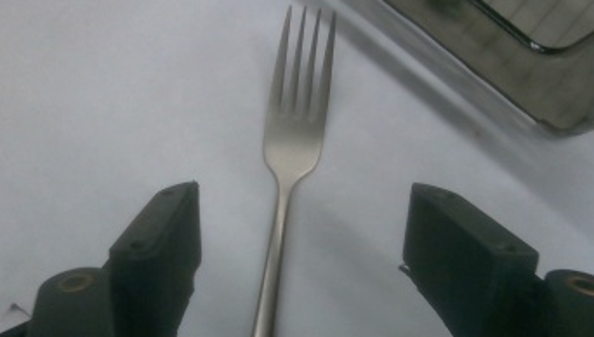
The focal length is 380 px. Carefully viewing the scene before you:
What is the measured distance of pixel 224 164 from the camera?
155mm

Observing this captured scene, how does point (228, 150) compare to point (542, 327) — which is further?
point (228, 150)

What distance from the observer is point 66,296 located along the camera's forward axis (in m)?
0.059

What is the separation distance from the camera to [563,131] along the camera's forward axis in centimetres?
15.3

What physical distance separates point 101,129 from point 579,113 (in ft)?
0.597

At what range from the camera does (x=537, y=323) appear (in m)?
0.063

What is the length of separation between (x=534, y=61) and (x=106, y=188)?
0.166 m

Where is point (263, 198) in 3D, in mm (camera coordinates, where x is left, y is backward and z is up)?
(14, -154, -12)

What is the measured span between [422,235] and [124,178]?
4.68 inches

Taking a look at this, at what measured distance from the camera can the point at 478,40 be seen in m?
0.144

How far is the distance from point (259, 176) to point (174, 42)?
0.225 feet

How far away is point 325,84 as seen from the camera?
16.0 centimetres

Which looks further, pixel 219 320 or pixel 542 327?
pixel 219 320

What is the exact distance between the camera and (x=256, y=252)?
15.1cm

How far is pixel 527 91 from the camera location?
0.486ft

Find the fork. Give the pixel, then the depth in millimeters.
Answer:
(283,190), 154 millimeters

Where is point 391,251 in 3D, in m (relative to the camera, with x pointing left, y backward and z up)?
(-0.037, -0.153, -0.033)

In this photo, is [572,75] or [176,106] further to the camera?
[176,106]
